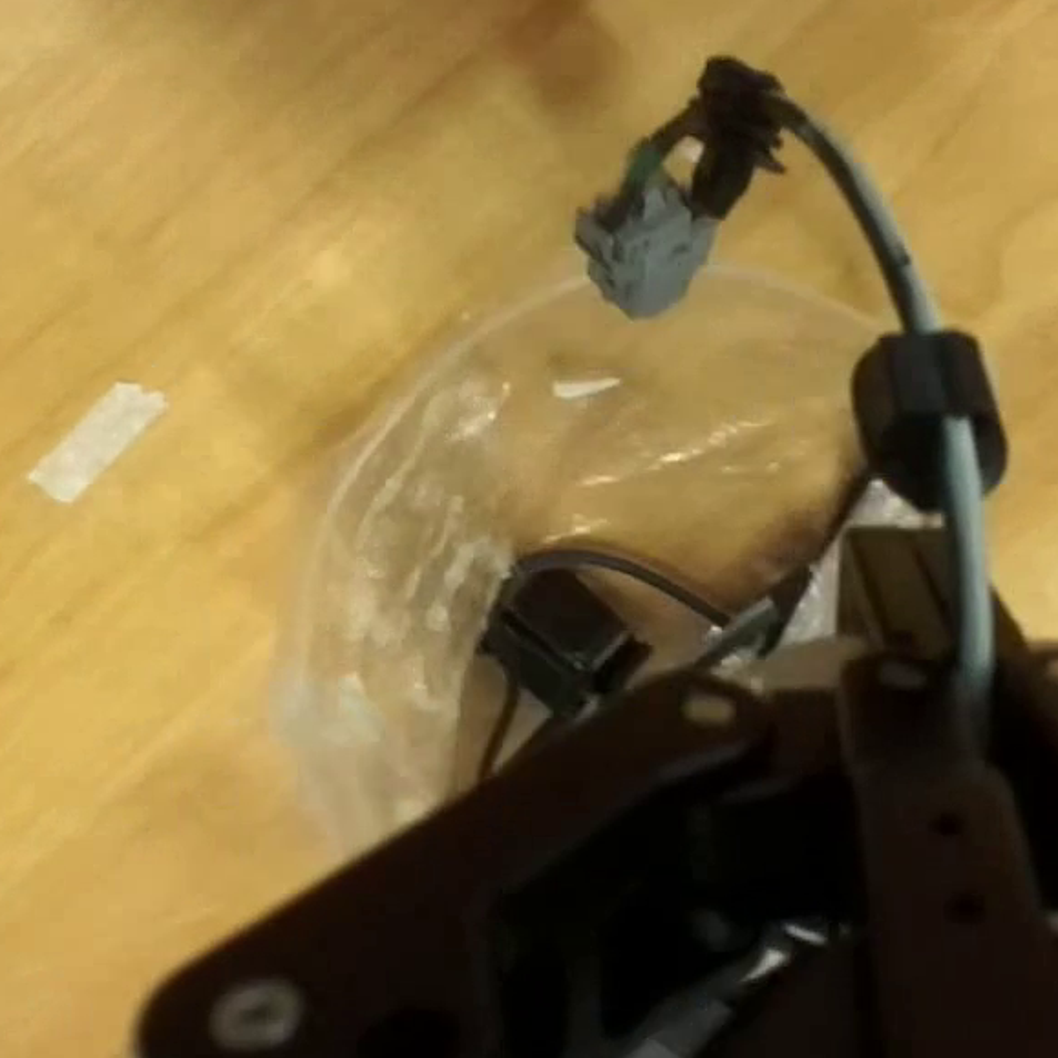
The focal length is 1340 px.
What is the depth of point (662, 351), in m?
0.38
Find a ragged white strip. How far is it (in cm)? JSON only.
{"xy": [121, 413], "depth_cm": 35.5}
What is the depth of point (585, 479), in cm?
40.1
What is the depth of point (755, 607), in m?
0.43
